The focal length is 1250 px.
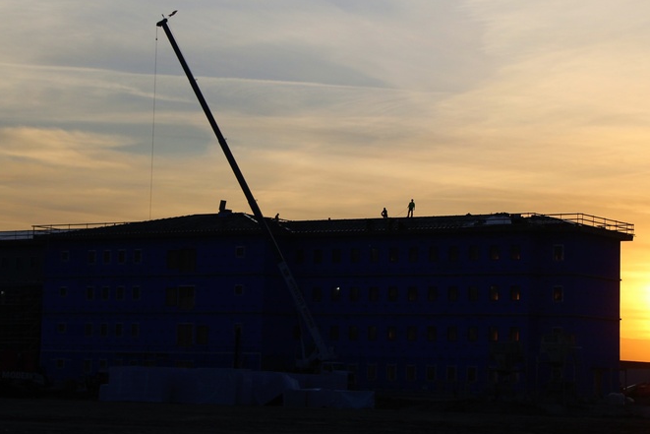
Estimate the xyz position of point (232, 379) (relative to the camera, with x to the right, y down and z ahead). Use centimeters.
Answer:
(-515, 905, 7016)

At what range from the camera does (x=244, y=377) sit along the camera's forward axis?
231 feet

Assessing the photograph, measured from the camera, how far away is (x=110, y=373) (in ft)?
242

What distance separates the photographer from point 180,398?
7063 centimetres

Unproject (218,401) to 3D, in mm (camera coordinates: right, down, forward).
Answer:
(-5911, 10243, 70144)

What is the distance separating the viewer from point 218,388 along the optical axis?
70.4 m

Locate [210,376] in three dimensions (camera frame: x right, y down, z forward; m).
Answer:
(-6.38, 8.92, 70.50)

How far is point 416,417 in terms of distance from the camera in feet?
185

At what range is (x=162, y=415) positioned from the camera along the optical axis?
51.1m

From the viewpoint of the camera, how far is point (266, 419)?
164ft

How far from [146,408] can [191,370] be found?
1139cm

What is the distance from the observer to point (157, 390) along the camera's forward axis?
7122 centimetres

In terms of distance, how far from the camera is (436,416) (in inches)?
2309
